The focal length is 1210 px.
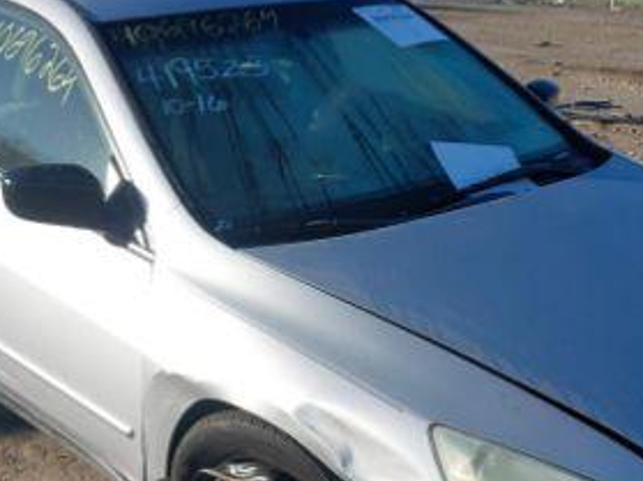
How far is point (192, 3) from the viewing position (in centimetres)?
396

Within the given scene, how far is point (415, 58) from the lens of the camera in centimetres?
429

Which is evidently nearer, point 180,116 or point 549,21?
point 180,116

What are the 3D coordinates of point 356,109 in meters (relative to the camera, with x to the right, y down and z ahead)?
(0.11, -0.41, 3.89)

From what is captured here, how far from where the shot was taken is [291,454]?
9.36 feet

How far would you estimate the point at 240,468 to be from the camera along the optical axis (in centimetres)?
305

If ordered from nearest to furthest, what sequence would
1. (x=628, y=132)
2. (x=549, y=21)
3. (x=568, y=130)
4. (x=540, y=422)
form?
(x=540, y=422) < (x=568, y=130) < (x=628, y=132) < (x=549, y=21)

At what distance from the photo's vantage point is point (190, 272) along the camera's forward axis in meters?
3.22

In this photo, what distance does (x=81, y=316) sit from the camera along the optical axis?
138 inches

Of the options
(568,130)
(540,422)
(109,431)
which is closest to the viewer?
(540,422)

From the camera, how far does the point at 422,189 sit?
12.1 feet

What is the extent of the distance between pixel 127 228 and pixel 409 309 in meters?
0.88

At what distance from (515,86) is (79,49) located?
1641 millimetres

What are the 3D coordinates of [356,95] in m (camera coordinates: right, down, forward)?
(0.11, -0.46, 3.94)

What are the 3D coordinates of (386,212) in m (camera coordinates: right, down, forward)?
(0.19, -0.08, 3.52)

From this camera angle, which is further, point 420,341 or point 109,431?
point 109,431

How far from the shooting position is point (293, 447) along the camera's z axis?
2.85 m

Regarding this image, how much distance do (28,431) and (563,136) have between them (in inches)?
87.2

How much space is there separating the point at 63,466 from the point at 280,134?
144 cm

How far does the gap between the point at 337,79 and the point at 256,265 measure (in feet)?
3.40

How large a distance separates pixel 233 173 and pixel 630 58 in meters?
12.2

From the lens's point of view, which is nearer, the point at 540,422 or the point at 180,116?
the point at 540,422

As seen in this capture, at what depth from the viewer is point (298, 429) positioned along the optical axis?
9.24 feet
